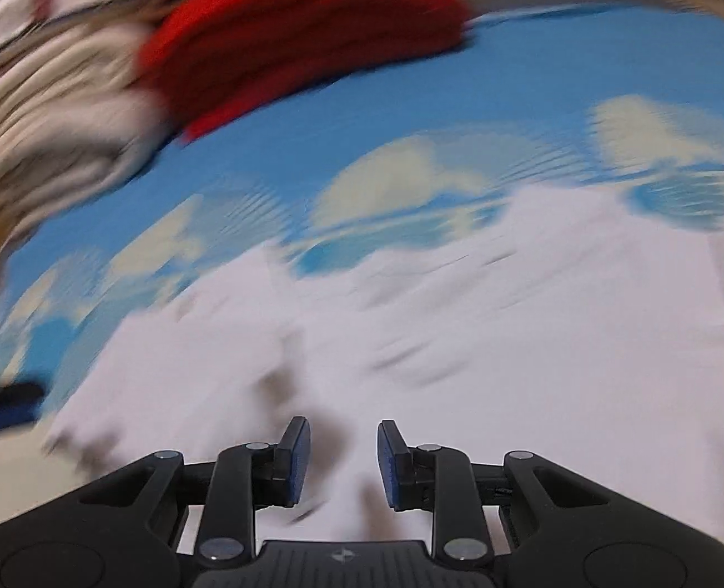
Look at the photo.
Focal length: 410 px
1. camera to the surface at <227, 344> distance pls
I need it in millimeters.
~319mm.
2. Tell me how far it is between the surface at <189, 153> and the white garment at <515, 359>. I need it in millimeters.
~639mm.
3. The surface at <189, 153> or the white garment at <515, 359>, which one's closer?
The white garment at <515, 359>.
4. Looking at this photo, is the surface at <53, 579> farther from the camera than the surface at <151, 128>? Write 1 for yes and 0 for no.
0
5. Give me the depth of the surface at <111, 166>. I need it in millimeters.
~690mm.
